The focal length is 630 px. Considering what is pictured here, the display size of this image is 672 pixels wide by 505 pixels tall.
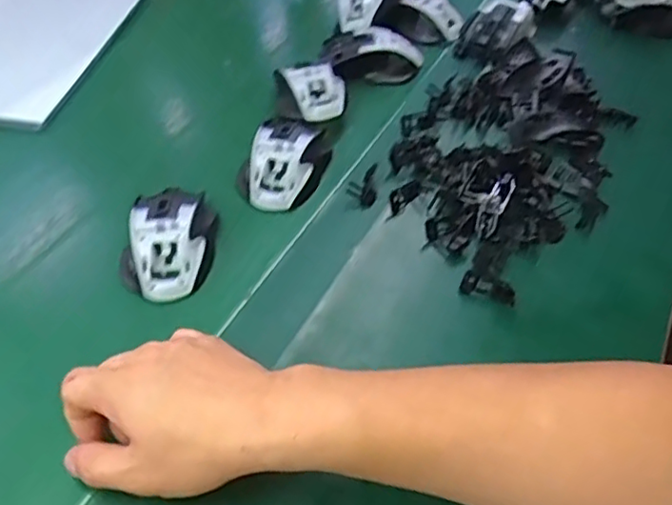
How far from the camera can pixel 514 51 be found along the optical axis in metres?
0.682

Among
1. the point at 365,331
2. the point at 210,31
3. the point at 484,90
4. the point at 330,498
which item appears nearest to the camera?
the point at 330,498

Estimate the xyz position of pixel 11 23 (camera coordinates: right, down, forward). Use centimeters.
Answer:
(-40.4, -28.6, 78.0)

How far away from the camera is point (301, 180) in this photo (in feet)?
1.834

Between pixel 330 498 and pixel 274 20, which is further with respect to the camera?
pixel 274 20

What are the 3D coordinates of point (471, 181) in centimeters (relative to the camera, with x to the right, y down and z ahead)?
(12.4, -6.5, 57.0)

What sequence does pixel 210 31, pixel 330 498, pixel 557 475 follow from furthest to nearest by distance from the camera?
pixel 210 31, pixel 330 498, pixel 557 475

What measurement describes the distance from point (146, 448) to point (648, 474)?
0.852 ft

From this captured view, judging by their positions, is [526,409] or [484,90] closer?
[526,409]

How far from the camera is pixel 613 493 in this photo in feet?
1.015

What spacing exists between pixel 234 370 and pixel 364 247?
0.187 m

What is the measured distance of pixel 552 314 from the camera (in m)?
0.502

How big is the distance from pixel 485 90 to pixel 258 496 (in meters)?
0.454

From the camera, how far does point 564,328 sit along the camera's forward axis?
1.628 feet

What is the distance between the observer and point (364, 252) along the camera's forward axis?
0.515 m

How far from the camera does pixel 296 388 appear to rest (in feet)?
1.151

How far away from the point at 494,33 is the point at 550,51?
0.217 ft

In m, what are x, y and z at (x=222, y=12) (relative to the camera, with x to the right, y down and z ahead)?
(-0.208, -0.437, 1.141)

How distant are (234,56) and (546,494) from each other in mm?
1067

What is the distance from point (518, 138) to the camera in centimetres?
61.4

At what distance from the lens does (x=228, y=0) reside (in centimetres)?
112.1

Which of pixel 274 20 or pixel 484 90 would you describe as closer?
pixel 484 90

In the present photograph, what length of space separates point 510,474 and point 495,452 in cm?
1.4
